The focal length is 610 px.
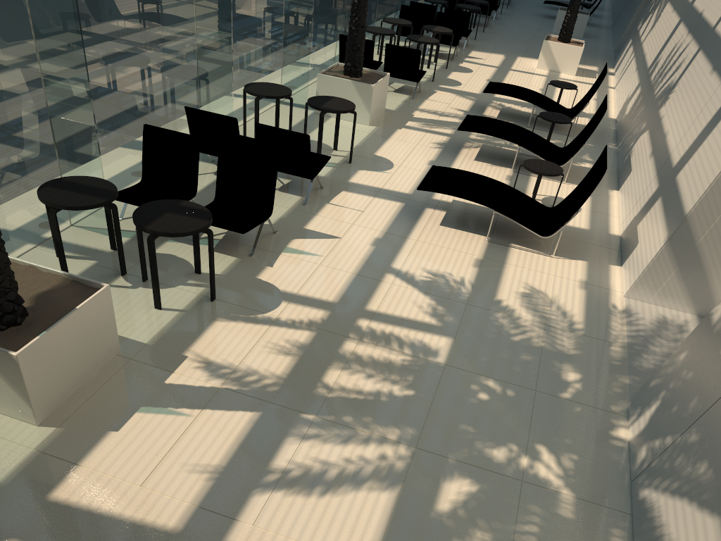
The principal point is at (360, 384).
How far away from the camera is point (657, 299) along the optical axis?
6.81 m

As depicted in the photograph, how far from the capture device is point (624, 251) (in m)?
7.71

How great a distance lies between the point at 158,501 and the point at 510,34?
19.9m

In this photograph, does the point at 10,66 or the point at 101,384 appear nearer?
the point at 101,384

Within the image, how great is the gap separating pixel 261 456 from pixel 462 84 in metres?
11.9

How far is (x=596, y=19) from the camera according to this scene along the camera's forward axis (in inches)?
938

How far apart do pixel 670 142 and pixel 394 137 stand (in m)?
4.23

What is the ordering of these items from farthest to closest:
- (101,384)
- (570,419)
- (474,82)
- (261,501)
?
(474,82) → (570,419) → (101,384) → (261,501)

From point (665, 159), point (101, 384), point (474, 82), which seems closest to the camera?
point (101, 384)

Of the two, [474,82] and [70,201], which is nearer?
[70,201]

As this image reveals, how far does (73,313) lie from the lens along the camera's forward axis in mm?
4420

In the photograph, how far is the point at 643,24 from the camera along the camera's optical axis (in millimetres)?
15324

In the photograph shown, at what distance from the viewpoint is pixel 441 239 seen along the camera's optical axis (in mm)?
7492

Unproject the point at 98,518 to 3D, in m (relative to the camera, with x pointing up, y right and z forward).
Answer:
(-0.84, -1.65, 3.87)

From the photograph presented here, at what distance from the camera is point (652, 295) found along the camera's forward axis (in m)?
6.80

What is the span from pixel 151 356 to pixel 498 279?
12.6ft

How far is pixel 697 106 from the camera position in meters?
7.62

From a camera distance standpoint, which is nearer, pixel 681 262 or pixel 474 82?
pixel 681 262

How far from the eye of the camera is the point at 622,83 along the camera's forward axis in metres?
14.2

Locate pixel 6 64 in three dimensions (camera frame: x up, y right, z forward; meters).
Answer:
(2.77, -3.06, 5.31)

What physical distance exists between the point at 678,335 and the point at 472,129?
4911 mm

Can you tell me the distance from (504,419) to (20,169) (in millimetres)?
5014

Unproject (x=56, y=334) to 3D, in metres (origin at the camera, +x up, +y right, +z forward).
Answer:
(0.35, -2.13, 4.31)
